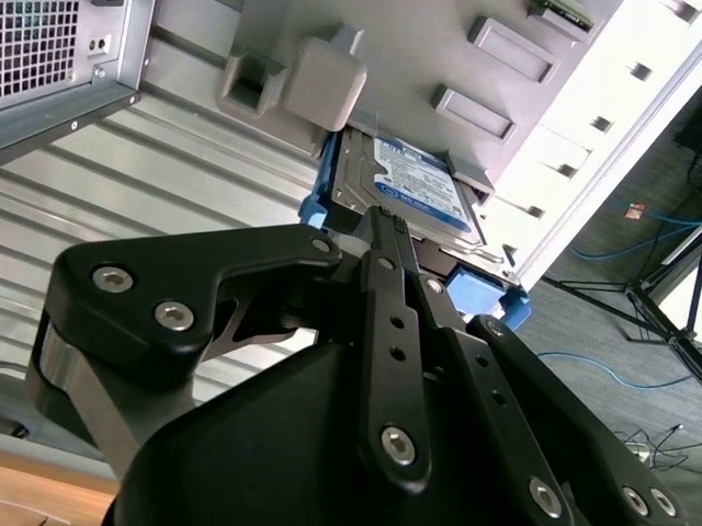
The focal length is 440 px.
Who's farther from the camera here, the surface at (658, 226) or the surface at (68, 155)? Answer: the surface at (658, 226)
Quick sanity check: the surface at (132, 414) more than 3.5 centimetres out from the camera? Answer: yes
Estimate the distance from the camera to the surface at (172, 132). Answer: ~33.3 centimetres
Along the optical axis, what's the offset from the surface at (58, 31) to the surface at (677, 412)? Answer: ~139.5 centimetres
